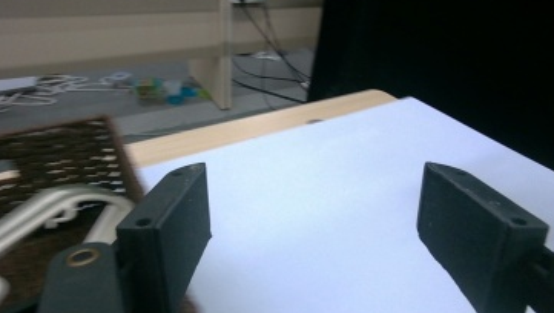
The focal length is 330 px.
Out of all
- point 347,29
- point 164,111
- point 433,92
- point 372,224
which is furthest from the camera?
point 164,111

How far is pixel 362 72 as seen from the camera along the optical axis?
1.555m

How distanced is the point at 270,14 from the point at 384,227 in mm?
1588

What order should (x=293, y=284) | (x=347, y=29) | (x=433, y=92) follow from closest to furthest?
1. (x=293, y=284)
2. (x=433, y=92)
3. (x=347, y=29)

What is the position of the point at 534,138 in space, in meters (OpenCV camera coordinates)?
(0.785, -0.054, 0.979)

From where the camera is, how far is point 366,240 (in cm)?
38.6

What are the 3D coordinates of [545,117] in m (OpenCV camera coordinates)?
(0.790, -0.115, 0.946)

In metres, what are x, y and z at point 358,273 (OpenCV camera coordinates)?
(0.086, 0.125, 0.348)

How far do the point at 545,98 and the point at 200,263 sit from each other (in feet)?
3.551

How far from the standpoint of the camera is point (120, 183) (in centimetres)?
39.0

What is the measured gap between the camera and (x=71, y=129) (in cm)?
33.5

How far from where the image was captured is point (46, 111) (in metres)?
1.792

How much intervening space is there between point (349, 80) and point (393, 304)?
1.378 metres

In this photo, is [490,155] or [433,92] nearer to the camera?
[490,155]

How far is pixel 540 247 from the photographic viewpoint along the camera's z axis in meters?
0.066

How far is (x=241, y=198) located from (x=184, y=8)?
54.76 inches

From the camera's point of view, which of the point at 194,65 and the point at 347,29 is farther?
the point at 194,65

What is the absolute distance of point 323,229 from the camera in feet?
1.297

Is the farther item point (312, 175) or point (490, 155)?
point (490, 155)

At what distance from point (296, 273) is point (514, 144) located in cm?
102.2

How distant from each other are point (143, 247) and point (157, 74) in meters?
2.274

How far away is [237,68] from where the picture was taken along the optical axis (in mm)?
2399

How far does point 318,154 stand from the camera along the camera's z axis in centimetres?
52.3
